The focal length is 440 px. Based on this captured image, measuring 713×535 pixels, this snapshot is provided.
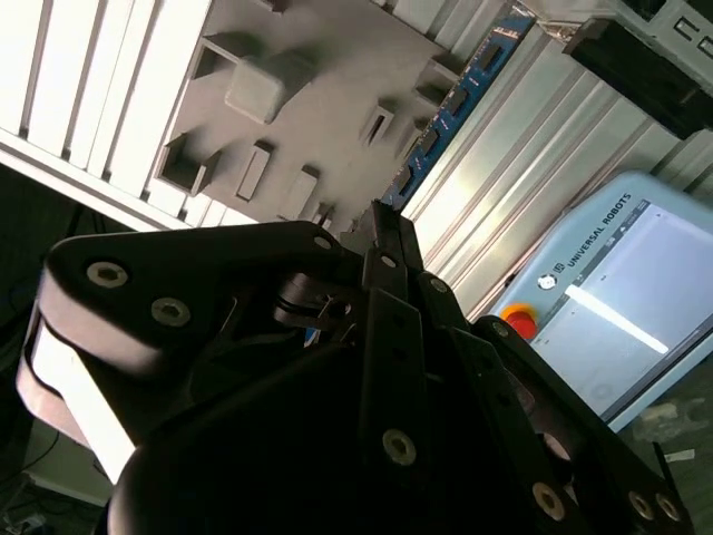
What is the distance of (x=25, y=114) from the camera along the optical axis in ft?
1.311

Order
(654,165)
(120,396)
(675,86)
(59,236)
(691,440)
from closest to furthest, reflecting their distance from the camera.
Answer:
(120,396) → (675,86) → (654,165) → (59,236) → (691,440)

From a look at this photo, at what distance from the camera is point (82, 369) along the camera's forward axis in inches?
2.72

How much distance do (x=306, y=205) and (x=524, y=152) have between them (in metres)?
0.204

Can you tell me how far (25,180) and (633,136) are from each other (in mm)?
1538

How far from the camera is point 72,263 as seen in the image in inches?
2.82

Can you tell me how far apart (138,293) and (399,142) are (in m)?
0.343

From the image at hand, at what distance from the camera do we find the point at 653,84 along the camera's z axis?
0.743ft

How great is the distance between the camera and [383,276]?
0.370ft

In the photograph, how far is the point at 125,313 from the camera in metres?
0.068

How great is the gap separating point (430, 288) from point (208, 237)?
62 mm

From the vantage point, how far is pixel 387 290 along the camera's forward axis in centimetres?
10.8

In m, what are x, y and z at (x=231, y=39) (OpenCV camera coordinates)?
(-0.098, -0.179, 0.348)

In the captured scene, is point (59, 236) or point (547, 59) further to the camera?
point (59, 236)

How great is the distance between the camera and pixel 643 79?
0.743 feet

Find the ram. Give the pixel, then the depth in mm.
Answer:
(451,105), 161 mm

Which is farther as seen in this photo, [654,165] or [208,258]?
[654,165]

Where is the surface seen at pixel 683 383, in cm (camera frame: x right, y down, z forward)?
(118.0, 42.8, 156.7)
